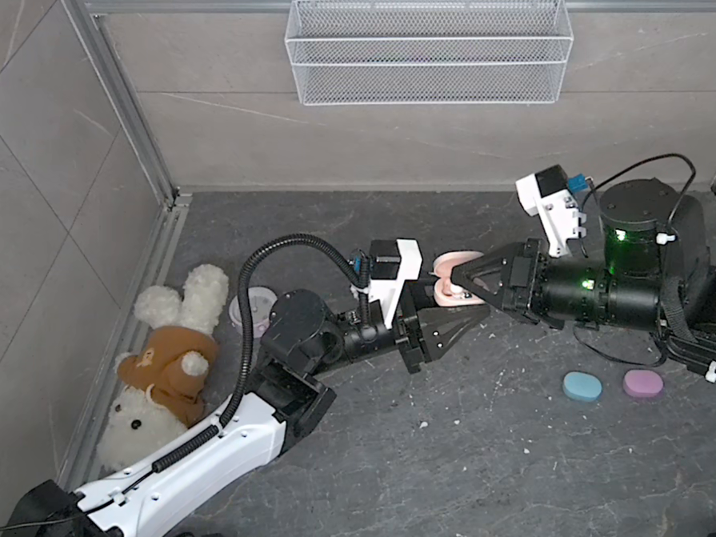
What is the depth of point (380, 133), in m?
1.16
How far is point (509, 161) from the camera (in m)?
1.21
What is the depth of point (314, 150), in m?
1.19
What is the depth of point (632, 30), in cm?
99.6
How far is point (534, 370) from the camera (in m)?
0.97
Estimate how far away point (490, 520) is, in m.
0.82
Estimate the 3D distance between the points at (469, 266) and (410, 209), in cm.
64.6
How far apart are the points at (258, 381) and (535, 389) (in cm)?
50.3
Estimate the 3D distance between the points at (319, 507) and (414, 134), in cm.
69.0
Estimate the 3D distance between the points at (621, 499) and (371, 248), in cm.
56.1
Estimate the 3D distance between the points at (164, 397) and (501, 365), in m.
0.52
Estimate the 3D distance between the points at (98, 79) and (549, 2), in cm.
78.0
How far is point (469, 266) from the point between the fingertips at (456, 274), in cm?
2.2
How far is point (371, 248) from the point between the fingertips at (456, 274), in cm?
8.8
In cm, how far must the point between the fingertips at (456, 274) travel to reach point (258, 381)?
23.0
